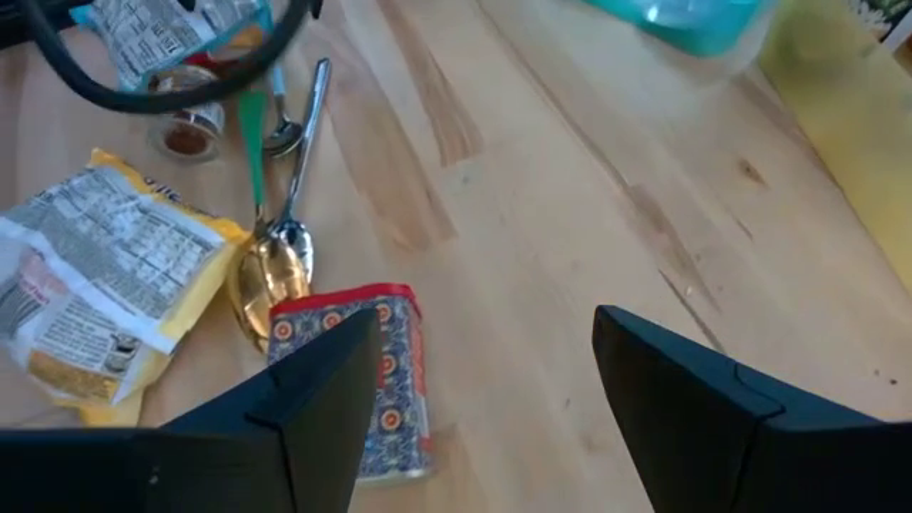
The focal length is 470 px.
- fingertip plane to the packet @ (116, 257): 4.8 inches
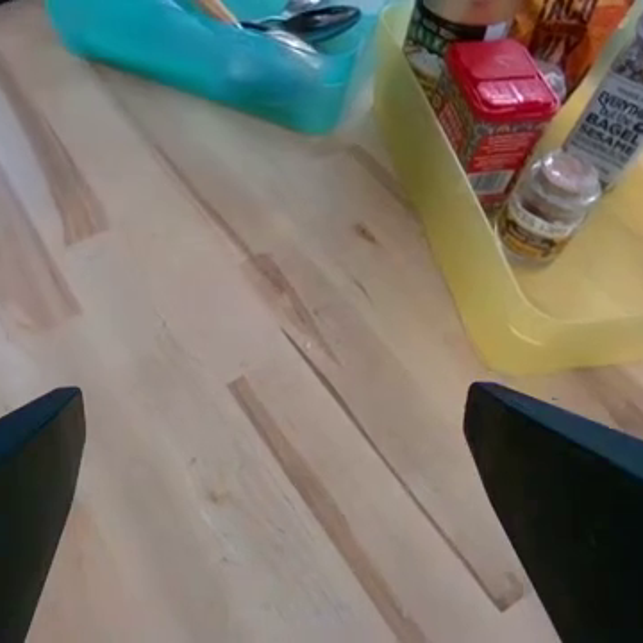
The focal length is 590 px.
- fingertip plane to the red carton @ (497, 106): 9.0 inches
